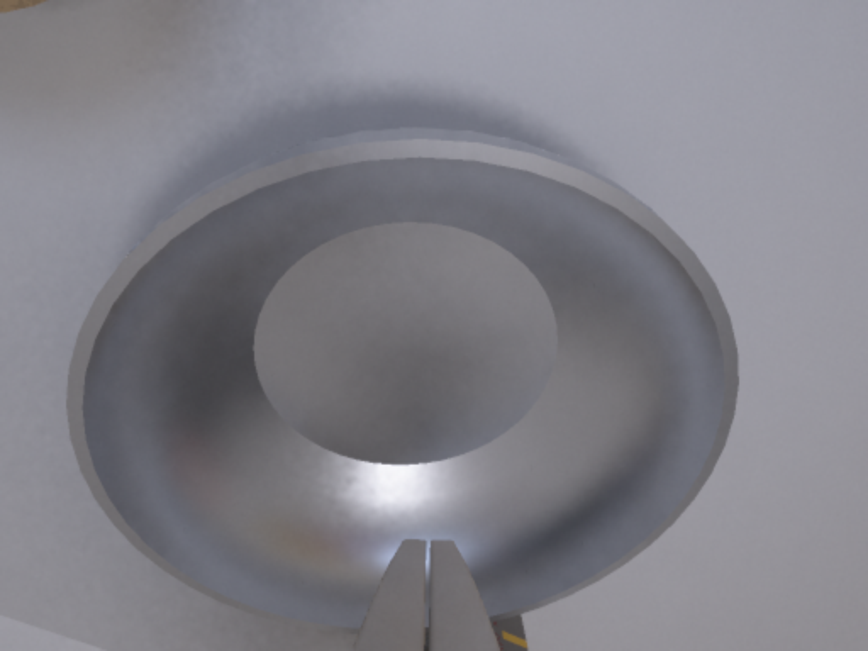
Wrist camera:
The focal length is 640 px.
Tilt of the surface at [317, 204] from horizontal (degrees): 35
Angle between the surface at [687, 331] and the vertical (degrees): 23
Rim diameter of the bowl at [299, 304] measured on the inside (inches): 6.4
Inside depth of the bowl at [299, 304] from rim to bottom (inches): 1.6
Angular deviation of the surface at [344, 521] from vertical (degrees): 51
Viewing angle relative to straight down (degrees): 35
